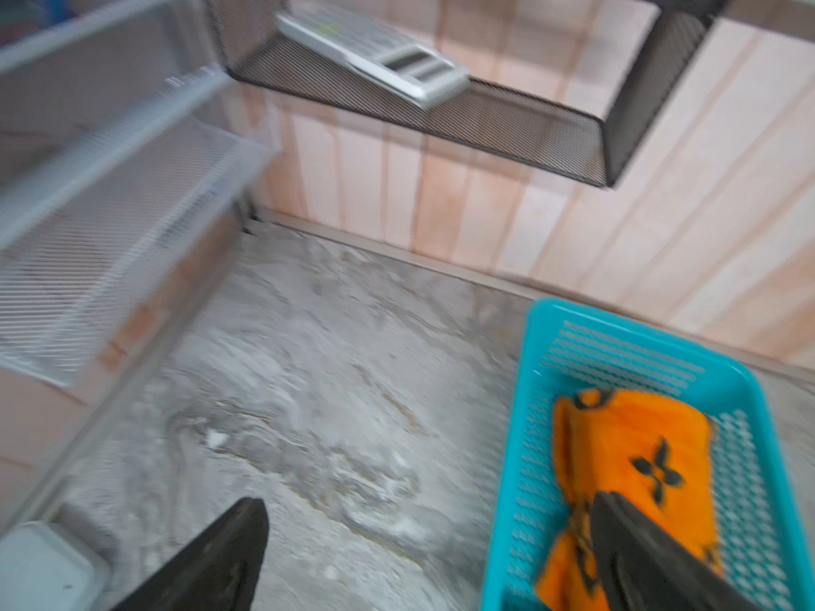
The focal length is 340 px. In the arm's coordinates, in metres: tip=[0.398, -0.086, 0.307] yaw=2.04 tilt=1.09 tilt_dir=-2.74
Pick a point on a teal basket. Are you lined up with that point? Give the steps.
Teal basket: at (585, 346)
Going straight down, the gripper lands at: (393, 545)
Gap right in the image ≈ 0.214 m
Gap up in the image ≈ 0.184 m
Image right, in the arm's axes = (cos(yaw), sin(yaw)) = (cos(2.04), sin(2.04)) = (-0.452, 0.892)
Image up, in the arm's axes = (-sin(yaw), cos(yaw)) = (-0.892, -0.452)
Move = gap right × image right + gap up × image up = 0.214 × (-0.452, 0.892) + 0.184 × (-0.892, -0.452) = (-0.261, 0.108) m
New position = tip + move = (0.398, -0.086) + (-0.261, 0.108) = (0.137, 0.022) m
Length of the move = √((-0.261)² + 0.108²) = 0.282 m
Lined up (within 0.02 m)? 0.282 ≥ 0.02, so no
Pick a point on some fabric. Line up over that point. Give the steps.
Fabric: at (632, 440)
Going straight down, the gripper lands at: (393, 545)
Gap right in the image ≈ 0.216 m
Gap up in the image ≈ 0.073 m
Image right, in the arm's axes = (cos(yaw), sin(yaw)) = (cos(2.04), sin(2.04)) = (-0.452, 0.892)
Image up, in the arm's axes = (-sin(yaw), cos(yaw)) = (-0.892, -0.452)
Move = gap right × image right + gap up × image up = 0.216 × (-0.452, 0.892) + 0.073 × (-0.892, -0.452) = (-0.163, 0.160) m
New position = tip + move = (0.398, -0.086) + (-0.163, 0.160) = (0.235, 0.074) m
Length of the move = √((-0.163)² + 0.160²) = 0.228 m
Already lined up (within 0.02 m)? 0.228 ≥ 0.02, so no
